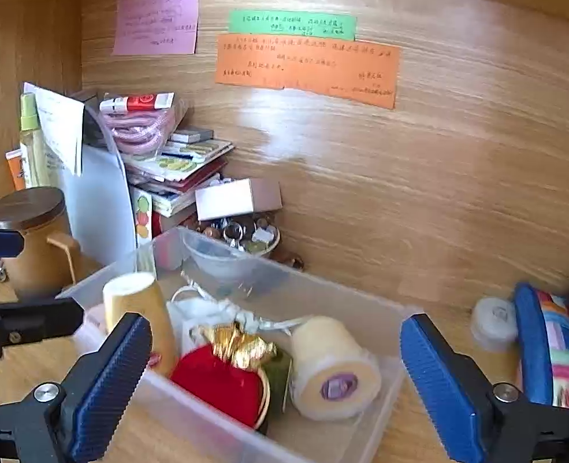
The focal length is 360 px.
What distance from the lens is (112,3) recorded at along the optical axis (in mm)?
390

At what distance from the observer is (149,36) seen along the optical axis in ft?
1.298

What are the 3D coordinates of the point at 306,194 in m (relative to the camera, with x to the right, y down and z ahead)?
(0.025, -0.043, 0.411)

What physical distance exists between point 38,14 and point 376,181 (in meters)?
0.513

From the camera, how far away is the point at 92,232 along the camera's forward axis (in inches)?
15.73

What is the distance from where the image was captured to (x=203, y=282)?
38.5 cm

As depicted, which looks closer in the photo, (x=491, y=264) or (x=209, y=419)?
(x=209, y=419)

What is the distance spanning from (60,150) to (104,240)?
0.414 feet

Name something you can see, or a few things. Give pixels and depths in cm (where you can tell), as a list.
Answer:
- white cap (130, 284): 22.2 cm
- cream roll (335, 371): 23.2 cm
- clear plastic bin (337, 459)

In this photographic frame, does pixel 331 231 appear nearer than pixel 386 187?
No

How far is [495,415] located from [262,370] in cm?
17.4

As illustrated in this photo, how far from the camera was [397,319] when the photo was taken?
0.278 metres

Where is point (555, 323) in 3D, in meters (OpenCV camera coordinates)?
(0.262, 0.089, 0.263)

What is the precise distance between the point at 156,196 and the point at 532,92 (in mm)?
403

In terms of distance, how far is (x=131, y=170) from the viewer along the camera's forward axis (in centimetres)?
35.0

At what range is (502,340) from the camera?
0.318m

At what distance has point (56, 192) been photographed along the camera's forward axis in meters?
0.323
